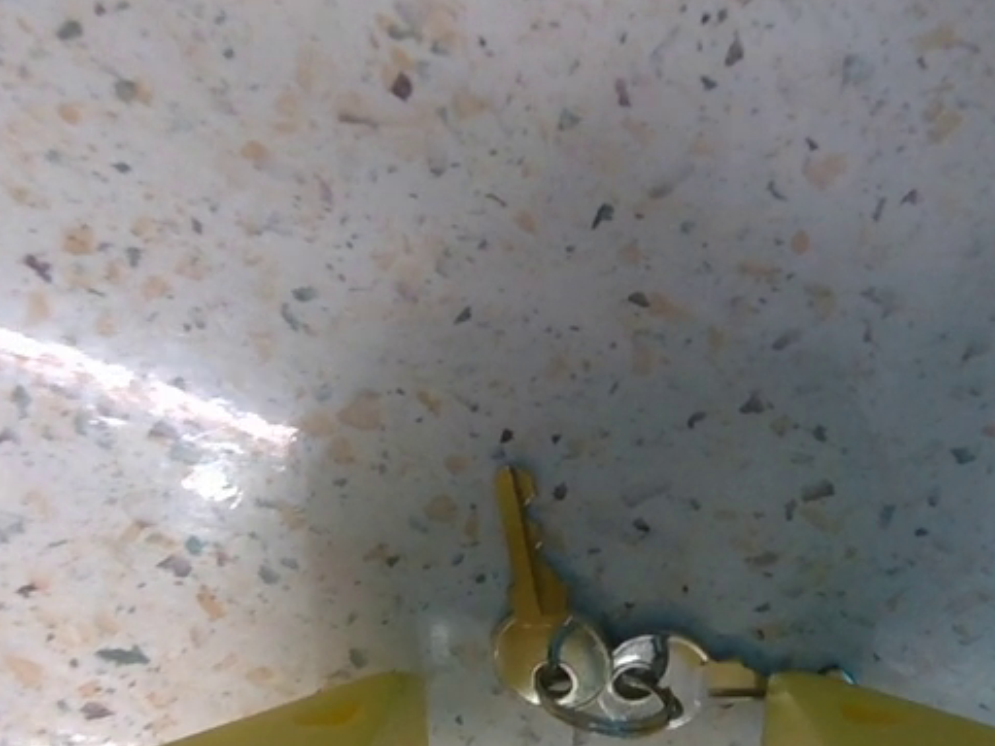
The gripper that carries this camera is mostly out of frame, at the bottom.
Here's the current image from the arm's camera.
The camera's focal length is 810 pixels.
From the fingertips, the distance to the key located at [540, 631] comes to 0.011 m.
